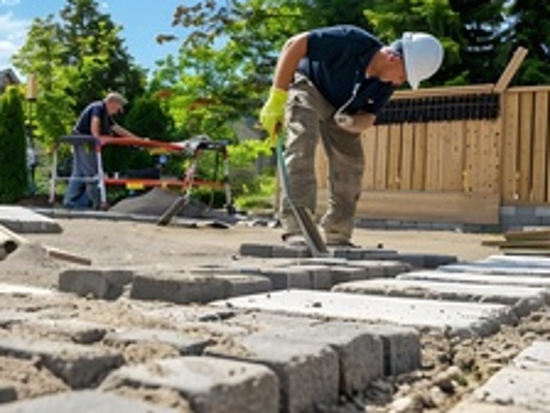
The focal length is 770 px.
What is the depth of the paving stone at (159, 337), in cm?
153.4
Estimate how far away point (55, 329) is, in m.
1.64
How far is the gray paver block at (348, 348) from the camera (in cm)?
157.3
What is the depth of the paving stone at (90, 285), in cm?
262.1
